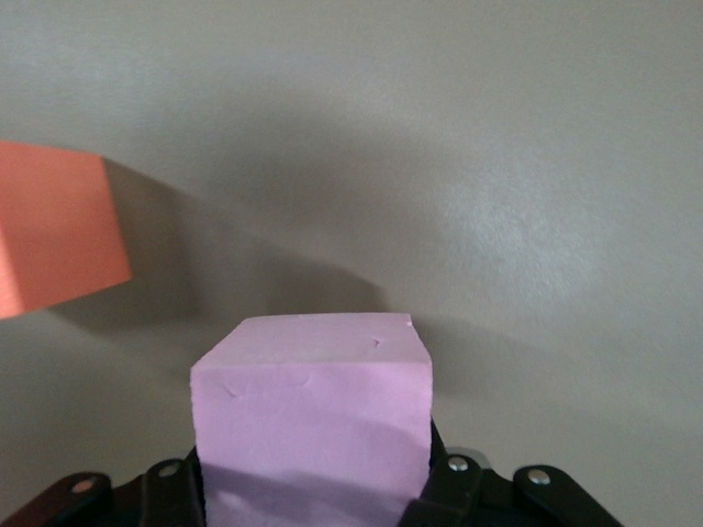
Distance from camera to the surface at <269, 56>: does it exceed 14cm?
Yes.
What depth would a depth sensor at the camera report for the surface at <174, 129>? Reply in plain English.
Looking through the camera, the surface at <174, 129> is about 19.3cm away.
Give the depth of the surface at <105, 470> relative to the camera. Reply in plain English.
The picture puts the surface at <105, 470> at a depth of 22.3cm.
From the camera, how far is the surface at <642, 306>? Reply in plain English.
The camera sees the surface at <642, 306> at a depth of 18.9cm.
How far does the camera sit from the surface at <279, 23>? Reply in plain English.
The distance between the camera and the surface at <279, 23> comes out to 18.2cm.
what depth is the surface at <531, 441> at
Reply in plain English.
The surface at <531, 441> has a depth from the camera of 20.3cm.
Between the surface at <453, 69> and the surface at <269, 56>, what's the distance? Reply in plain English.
In the real scene, the surface at <453, 69> and the surface at <269, 56> are separated by 8.0cm, point to point.
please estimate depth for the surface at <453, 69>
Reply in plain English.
The picture puts the surface at <453, 69> at a depth of 18.0cm.
